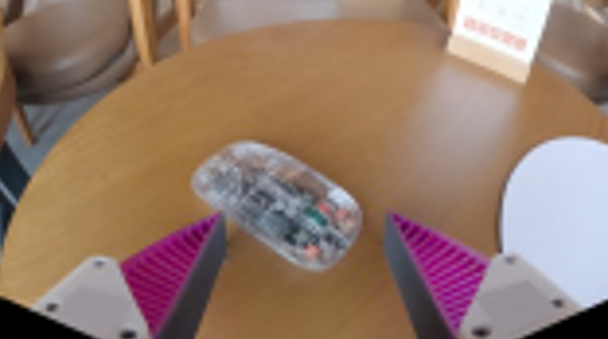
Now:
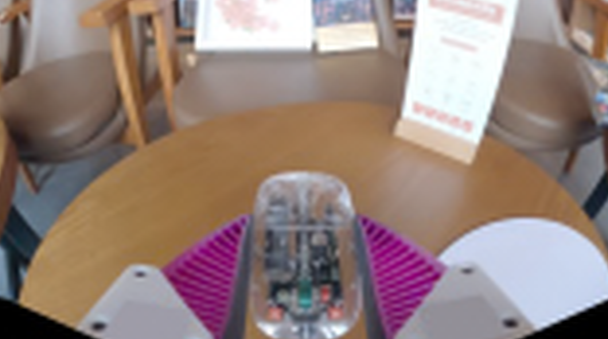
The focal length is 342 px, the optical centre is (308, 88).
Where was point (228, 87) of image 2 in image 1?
[250, 17]
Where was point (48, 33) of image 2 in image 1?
out of view
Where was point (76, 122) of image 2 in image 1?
[82, 55]
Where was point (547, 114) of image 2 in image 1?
[573, 66]
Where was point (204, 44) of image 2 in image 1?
out of view
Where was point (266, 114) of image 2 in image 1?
[306, 27]
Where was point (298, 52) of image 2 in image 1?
out of view
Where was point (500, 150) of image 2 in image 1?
[549, 75]
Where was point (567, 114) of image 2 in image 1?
[590, 68]
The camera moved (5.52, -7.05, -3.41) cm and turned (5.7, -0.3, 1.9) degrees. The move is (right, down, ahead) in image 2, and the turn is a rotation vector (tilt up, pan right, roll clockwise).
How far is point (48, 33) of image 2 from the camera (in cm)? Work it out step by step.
In image 1: out of view, so can't triangulate
Depth by eye: about 88.5 cm
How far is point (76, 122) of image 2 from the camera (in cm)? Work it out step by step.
In image 1: (82, 55)
Lens distortion: too large to triangulate
Depth by eye: about 62.7 cm
